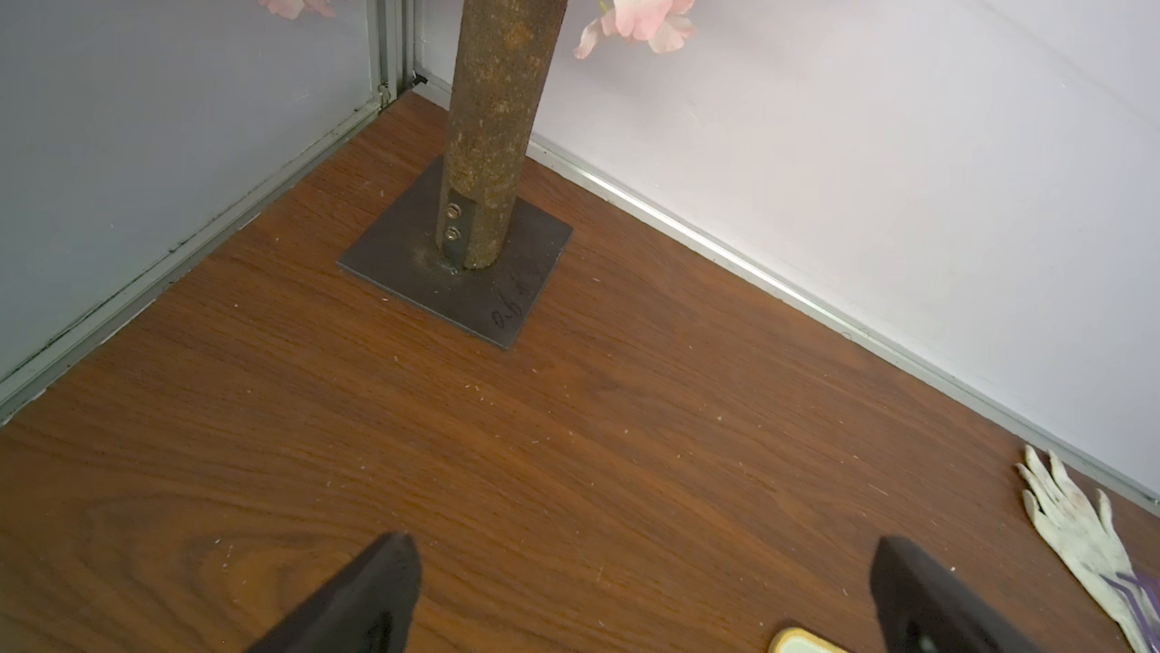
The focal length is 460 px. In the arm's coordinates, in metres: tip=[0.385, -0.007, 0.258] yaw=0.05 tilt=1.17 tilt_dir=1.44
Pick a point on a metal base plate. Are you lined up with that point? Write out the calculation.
Metal base plate: pixel (484, 301)
Spot straight below the gripper: (488, 621)
Gap right in the picture ≈ -0.043 m
Gap up in the picture ≈ 0.201 m
Picture right, in the arm's axes = (cos(yaw), sin(yaw)) = (cos(0.05), sin(0.05)) = (0.999, 0.050)
Picture up, in the arm's axes = (-sin(yaw), cos(yaw)) = (-0.050, 0.999)
Move = gap right × picture right + gap up × picture up = -0.043 × (0.999, 0.050) + 0.201 × (-0.050, 0.999) = (-0.053, 0.199) m
Target = tip + move = (0.385, -0.007) + (-0.053, 0.199) = (0.332, 0.192) m
Distance to move = √((-0.053)² + 0.199²) = 0.206 m
Lined up (within 0.02 m)? 0.206 ≥ 0.02, so no
